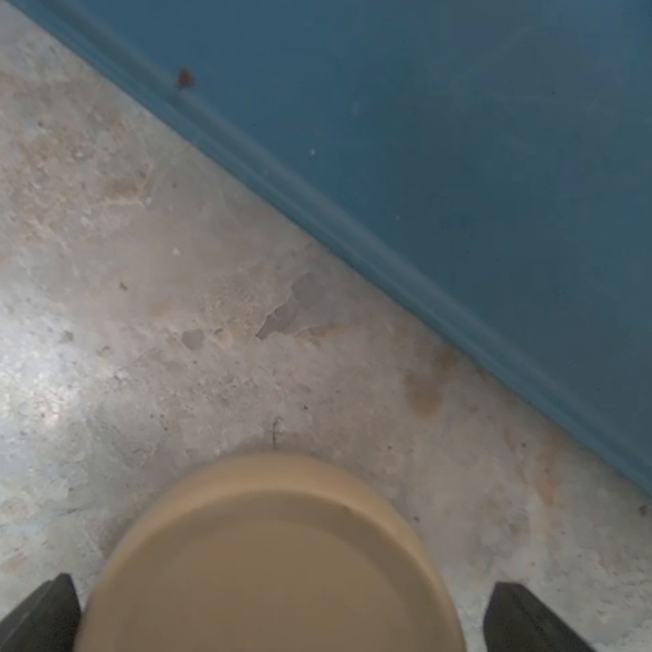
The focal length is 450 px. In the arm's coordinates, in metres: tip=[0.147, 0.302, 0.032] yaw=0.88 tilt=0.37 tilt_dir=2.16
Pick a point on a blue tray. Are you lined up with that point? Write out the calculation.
Blue tray: at (624, 185)
Spot straight below the gripper: (273, 547)
Gap right in the image ≈ 0.084 m
Gap up in the image ≈ 0.085 m
Image right, in the arm's axes = (cos(yaw), sin(yaw)) = (cos(0.88), sin(0.88)) = (0.637, 0.771)
Image up, in the arm's axes = (-sin(yaw), cos(yaw)) = (-0.771, 0.637)
Move = gap right · image right + gap up · image up = 0.084 · (0.637, 0.771) + 0.085 · (-0.771, 0.637) = (-0.012, 0.119) m
Goal = tip + move = (0.147, 0.302) + (-0.012, 0.119) = (0.135, 0.421) m
Distance to move = √((-0.012)² + 0.119²) = 0.120 m
Lined up (within 0.02 m)? 0.120 ≥ 0.02, so no
